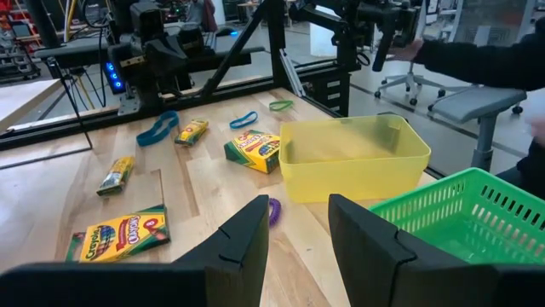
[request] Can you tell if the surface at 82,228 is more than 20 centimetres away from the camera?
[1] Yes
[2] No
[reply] 1
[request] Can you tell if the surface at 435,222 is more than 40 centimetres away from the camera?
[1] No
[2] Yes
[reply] 1
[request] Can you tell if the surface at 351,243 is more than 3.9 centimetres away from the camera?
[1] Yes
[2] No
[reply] 1
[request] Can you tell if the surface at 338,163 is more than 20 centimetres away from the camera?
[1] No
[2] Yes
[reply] 2
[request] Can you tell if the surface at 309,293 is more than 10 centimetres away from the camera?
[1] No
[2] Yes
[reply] 2
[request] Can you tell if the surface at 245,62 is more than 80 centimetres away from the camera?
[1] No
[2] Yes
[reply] 2
